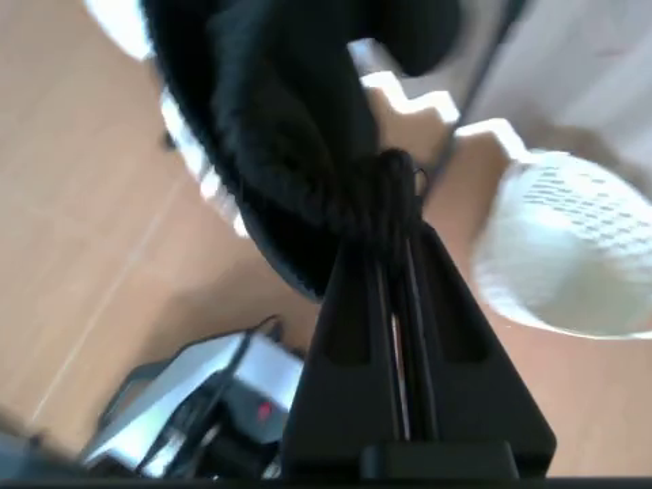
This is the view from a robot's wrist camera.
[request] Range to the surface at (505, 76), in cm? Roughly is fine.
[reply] 108 cm
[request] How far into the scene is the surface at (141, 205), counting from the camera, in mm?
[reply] 1401 mm
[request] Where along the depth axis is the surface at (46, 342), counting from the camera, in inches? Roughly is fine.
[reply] 52 in
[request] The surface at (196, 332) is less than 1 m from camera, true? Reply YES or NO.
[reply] NO
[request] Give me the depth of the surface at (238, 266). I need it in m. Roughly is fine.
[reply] 1.36 m
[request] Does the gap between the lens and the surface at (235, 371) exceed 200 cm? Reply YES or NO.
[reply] NO
